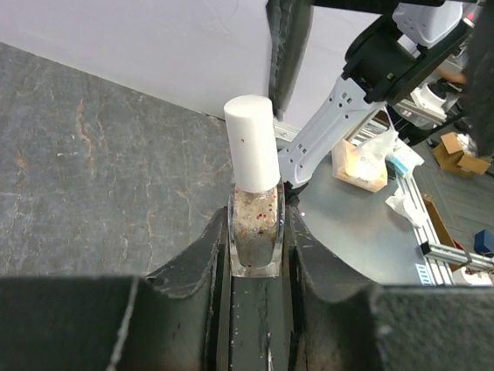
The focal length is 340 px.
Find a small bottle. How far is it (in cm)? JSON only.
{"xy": [256, 200], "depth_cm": 11.9}
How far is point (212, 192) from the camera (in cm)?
68.4
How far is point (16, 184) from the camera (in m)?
0.517
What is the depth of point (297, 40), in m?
0.121
